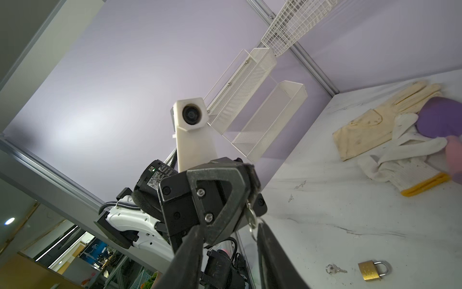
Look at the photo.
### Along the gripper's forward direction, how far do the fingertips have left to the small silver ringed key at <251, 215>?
Approximately 0.012 m.

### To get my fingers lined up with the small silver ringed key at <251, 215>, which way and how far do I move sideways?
Close to 0.016 m to the right.

